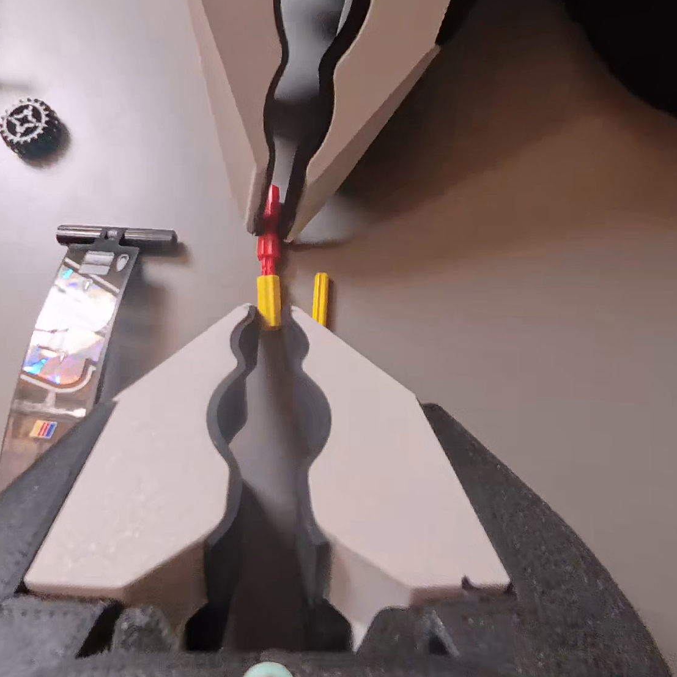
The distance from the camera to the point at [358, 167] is 7 in.
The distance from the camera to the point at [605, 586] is 3 in.
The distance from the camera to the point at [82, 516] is 3 in.
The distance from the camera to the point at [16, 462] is 5 in.
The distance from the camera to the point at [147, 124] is 7 in.
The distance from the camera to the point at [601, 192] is 7 in.
